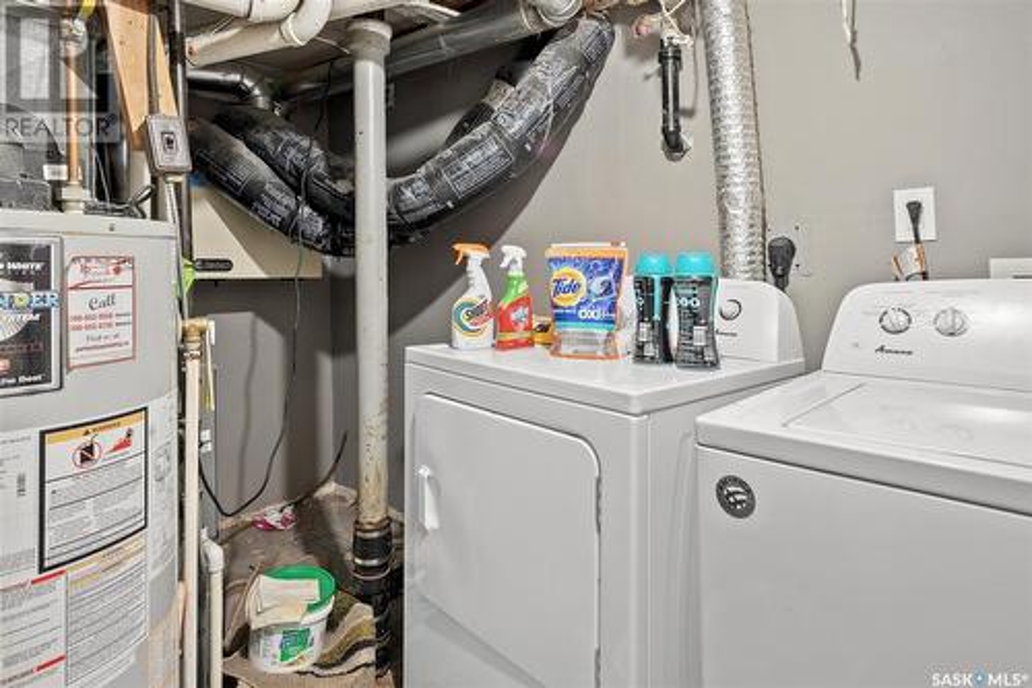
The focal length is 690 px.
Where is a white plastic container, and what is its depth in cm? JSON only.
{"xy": [294, 635], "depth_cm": 178.4}
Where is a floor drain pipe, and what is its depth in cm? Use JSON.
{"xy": [372, 323], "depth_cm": 189.4}
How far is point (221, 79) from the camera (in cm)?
232.5
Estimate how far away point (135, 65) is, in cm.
145.2
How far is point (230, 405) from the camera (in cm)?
262.4
